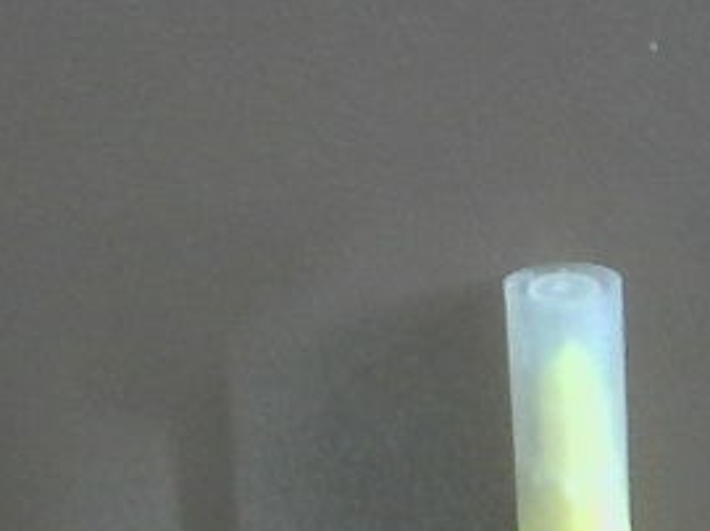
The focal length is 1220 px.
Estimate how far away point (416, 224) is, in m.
0.167
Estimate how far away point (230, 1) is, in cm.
16.0
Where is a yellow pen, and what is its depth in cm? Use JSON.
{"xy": [561, 308], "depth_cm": 16.1}
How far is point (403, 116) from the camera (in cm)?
16.4
